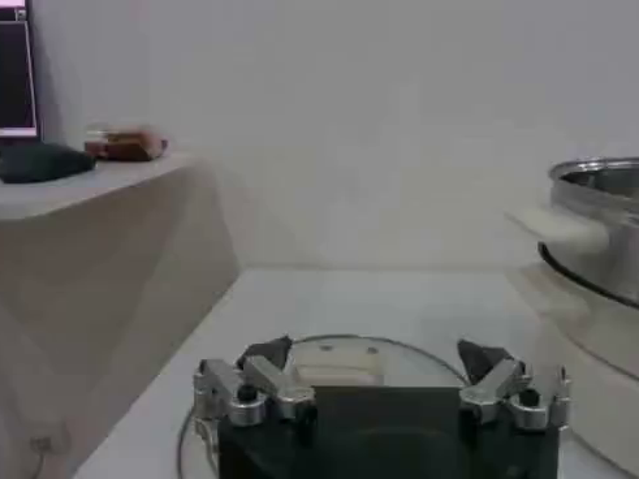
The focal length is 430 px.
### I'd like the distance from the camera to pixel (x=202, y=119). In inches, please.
28.7

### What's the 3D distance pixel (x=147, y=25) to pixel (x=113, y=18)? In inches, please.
2.2

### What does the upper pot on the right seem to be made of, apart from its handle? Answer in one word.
Metal

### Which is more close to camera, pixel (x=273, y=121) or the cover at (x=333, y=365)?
cover at (x=333, y=365)

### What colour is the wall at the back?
The wall at the back is white.

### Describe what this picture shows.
A robot gripper is over a round clear lid with a pale handle on a white surface, with a pot on the right and a shelf holding a few items on the left.

